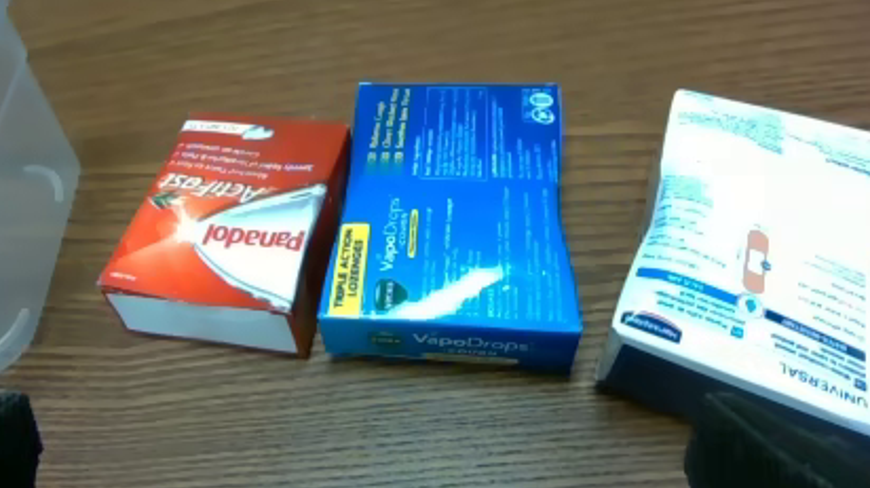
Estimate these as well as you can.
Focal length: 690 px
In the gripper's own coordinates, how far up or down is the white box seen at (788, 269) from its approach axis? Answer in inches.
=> Down 1.3 inches
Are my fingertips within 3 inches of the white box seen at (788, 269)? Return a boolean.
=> False
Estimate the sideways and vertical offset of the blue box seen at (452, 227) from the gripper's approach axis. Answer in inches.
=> Right 1.3 inches / down 1.5 inches
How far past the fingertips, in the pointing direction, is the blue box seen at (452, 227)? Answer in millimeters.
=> Roughly 131 millimeters
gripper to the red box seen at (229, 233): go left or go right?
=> Left
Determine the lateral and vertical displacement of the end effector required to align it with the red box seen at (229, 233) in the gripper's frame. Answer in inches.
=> Left 1.7 inches / down 1.7 inches
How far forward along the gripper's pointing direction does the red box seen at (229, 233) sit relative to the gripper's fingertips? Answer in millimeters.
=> Roughly 137 millimeters
